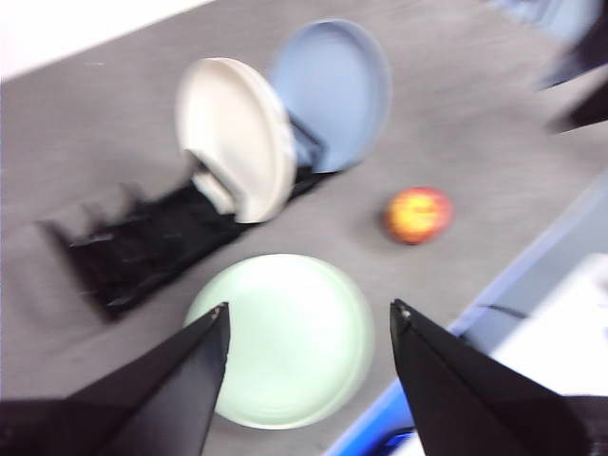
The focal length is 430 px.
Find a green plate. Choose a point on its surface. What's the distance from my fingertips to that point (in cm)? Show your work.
Where the fingertips would meet: at (310, 315), depth ≈ 13.3 cm
Green plate: at (300, 349), depth ≈ 49.7 cm
Forward = object depth - fingertip depth = 49.7 - 13.3 = 36.4 cm
Right of the fingertips ≈ -1.2 cm
Down from the fingertips ≈ 11.2 cm
Straight-line distance = sqrt(forward^2 + right^2 + down^2) = sqrt(36.4^2 + (-1.2)^2 + 11.2^2) = 38.1 cm
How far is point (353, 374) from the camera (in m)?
0.474
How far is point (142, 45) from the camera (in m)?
0.800
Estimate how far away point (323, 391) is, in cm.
46.9
